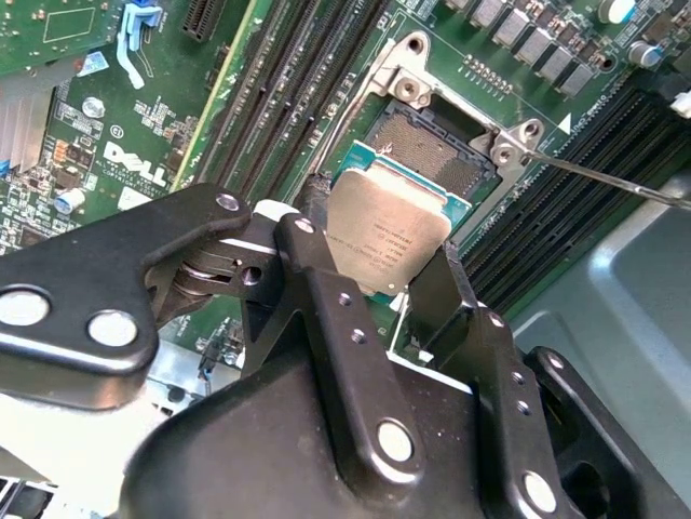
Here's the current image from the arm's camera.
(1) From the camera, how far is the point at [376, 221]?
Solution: Approximately 14.2cm.
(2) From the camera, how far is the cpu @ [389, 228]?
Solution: Approximately 14.3cm.
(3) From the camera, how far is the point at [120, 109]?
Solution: Approximately 16.4cm.
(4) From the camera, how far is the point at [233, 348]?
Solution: Approximately 23.6cm.
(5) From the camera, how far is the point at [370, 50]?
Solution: Approximately 15.0cm.
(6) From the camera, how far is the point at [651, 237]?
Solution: Approximately 17.7cm.
